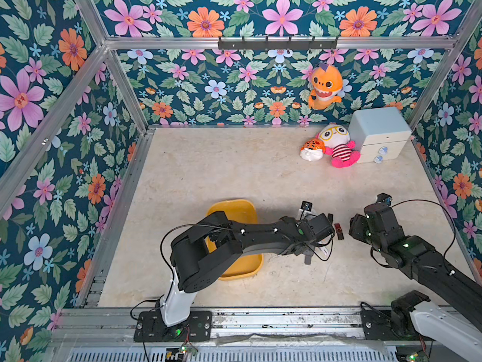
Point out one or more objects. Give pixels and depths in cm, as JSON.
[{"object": "small tiger plush toy", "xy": [313, 148], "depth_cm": 107.6}, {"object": "white mini drawer cabinet", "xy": [378, 135], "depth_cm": 100.8}, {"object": "white pink striped plush doll", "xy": [334, 138], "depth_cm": 109.4}, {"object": "orange dinosaur plush toy", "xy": [327, 81], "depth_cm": 98.2}]
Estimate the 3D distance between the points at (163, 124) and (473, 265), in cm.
128.3
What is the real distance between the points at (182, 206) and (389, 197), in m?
0.674
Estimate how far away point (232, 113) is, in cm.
122.1
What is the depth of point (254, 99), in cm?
116.4
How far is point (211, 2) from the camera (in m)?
0.865
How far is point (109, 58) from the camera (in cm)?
96.9
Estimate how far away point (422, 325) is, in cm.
62.2
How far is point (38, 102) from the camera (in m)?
0.711
